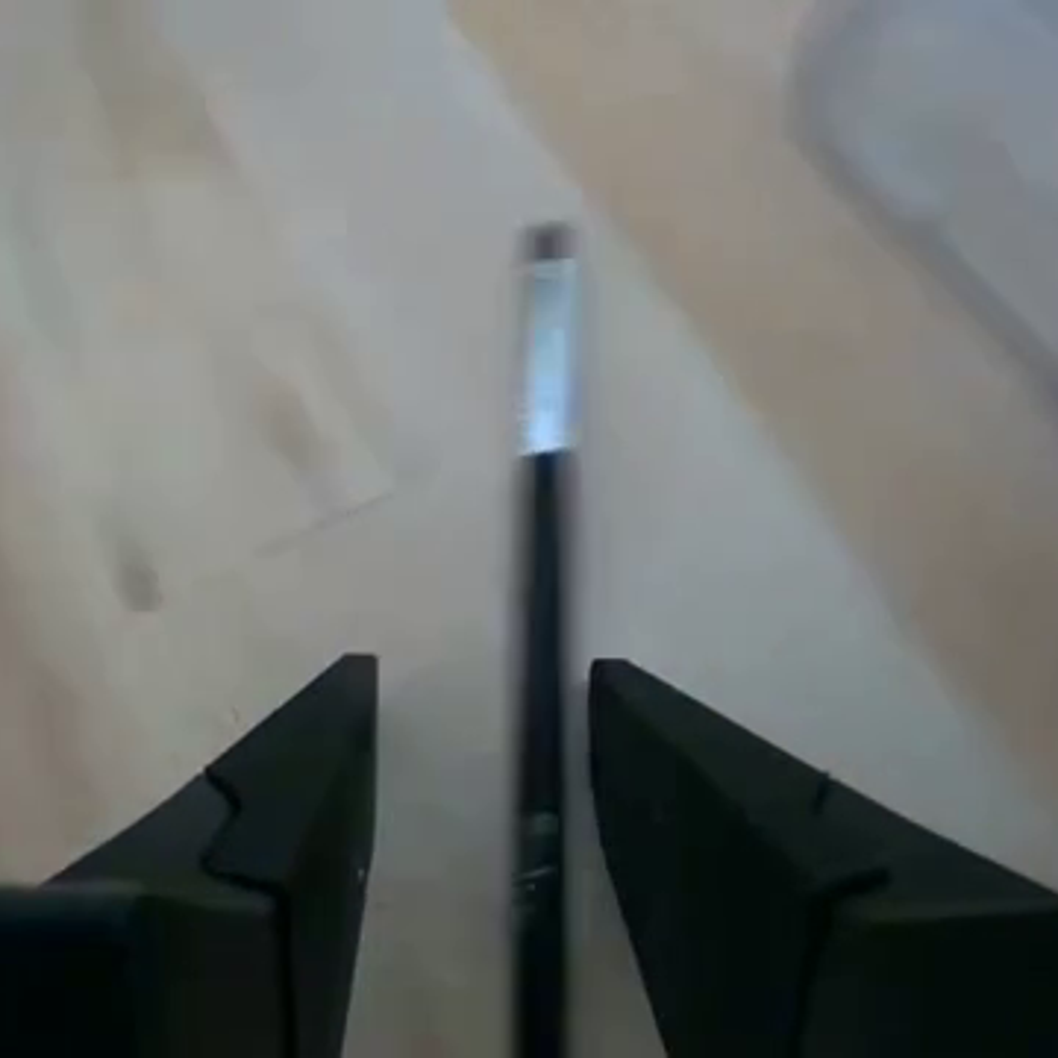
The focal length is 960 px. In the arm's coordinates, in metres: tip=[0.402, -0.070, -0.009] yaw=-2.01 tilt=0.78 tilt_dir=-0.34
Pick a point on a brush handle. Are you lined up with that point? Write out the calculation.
Brush handle: pixel (542, 559)
Spot straight below the gripper: (487, 703)
Gap right in the picture ≈ 0.008 m
Gap up in the picture ≈ 0.018 m
Picture right, in the arm's axes = (cos(yaw), sin(yaw)) = (cos(-2.01), sin(-2.01)) = (-0.425, -0.905)
Picture up, in the arm's axes = (-sin(yaw), cos(yaw)) = (0.905, -0.425)
Move = gap right × picture right + gap up × picture up = 0.008 × (-0.425, -0.905) + 0.018 × (0.905, -0.425) = (0.013, -0.015) m
Goal = tip + move = (0.402, -0.070) + (0.013, -0.015) = (0.415, -0.085) m
Length of the move = √(0.013² + (-0.015)²) = 0.01985 m
Lined up (within 0.02 m)? 0.01985 < 0.02, so yes
